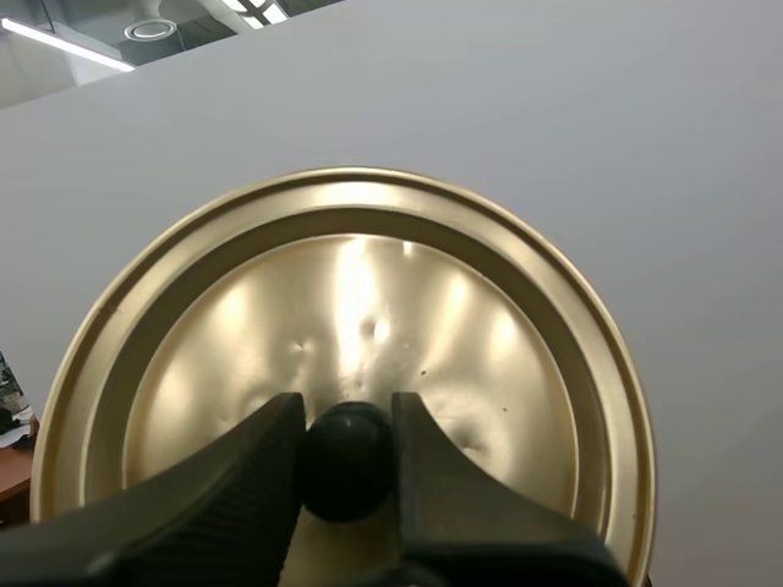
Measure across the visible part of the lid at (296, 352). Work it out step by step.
Real span ≈ 16.4 cm
Edges: (81, 329), (642, 391)
Apparent span = √((642 − 81)² + (391 − 329)²) = 564 px
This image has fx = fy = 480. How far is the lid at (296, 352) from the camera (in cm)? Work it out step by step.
Depth = focal length × real span / apparent span = 480 × 16.4 / 564 = 14.0 cm
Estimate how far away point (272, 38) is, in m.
0.440
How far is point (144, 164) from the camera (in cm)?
48.4
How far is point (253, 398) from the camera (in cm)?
14.4
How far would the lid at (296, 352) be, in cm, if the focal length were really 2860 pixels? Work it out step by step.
Depth = focal length × real span / apparent span = 2860 × 16.4 / 564 = 83.2 cm
